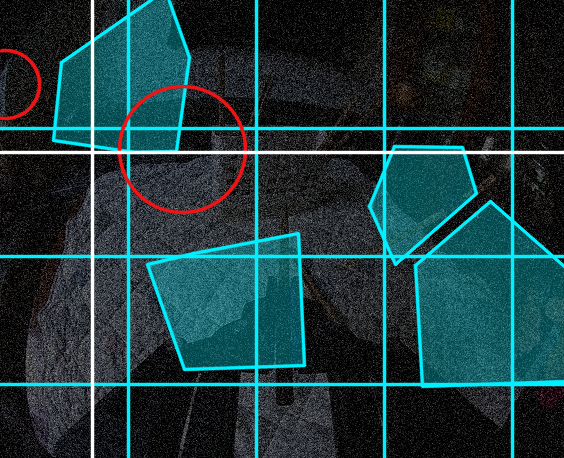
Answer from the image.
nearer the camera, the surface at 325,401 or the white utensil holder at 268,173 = surface at 325,401
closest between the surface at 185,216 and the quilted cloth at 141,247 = quilted cloth at 141,247
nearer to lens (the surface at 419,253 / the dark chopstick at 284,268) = dark chopstick at 284,268
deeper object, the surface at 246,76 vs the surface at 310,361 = surface at 246,76
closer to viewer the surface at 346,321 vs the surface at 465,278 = surface at 346,321
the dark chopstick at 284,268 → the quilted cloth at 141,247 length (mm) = 255
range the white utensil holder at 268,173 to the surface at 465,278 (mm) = 428
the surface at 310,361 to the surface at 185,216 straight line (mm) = 337
